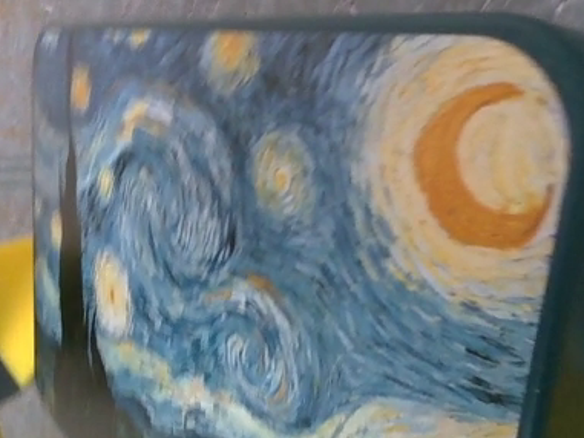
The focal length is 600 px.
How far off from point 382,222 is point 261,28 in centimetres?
4.1

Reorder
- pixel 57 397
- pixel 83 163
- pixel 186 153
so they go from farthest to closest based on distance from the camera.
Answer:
pixel 57 397 → pixel 83 163 → pixel 186 153

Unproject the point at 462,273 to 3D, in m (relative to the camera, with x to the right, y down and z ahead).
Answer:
(0.021, 0.007, 0.075)

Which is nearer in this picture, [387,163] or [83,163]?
[387,163]

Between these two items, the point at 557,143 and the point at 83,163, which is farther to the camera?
the point at 83,163

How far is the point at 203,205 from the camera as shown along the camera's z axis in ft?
0.38

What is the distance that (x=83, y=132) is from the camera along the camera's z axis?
0.16 metres

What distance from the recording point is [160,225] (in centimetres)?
13.1

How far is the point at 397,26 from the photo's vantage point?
8.0 centimetres

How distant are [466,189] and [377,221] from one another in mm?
15

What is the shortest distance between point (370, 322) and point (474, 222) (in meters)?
0.02

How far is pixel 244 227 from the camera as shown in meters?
0.11

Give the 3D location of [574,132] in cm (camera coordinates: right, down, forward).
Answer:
(3.0, -0.9, 6.3)

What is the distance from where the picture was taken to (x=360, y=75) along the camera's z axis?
0.275 ft

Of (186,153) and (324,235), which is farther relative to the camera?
(186,153)

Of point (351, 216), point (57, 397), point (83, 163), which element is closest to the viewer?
point (351, 216)

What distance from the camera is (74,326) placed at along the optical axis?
0.18 meters

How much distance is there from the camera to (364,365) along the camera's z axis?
8.8 cm

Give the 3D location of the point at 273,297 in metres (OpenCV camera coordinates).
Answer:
(-0.003, 0.013, 0.103)

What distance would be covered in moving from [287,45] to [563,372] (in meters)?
0.06

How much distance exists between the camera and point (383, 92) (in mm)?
81

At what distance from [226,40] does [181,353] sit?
0.07 meters

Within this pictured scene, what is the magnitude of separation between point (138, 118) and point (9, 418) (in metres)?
0.47
